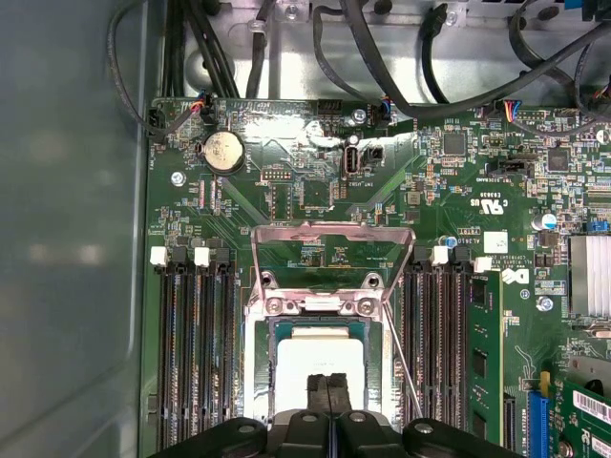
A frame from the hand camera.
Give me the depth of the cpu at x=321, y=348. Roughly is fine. About 7 inches
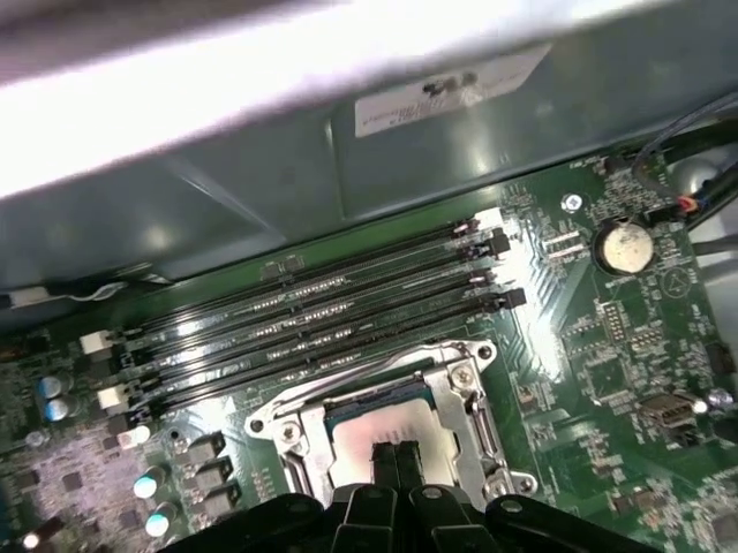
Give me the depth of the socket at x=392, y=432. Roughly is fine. About 7 inches
